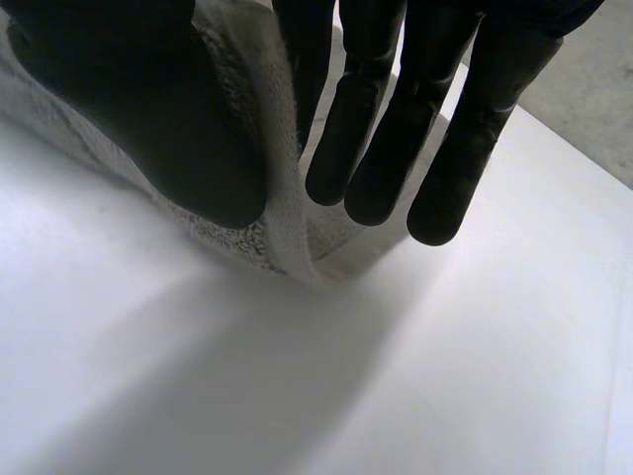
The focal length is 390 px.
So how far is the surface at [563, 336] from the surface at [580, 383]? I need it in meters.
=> Around 0.031 m, point to point.
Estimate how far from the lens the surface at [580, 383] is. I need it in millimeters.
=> About 238 mm.
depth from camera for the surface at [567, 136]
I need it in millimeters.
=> I'd estimate 565 mm.
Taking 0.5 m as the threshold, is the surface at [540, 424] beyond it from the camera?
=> No.
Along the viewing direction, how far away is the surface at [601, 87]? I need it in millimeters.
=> Roughly 520 mm from the viewpoint.
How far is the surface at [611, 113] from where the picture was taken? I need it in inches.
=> Looks like 20.7 in.
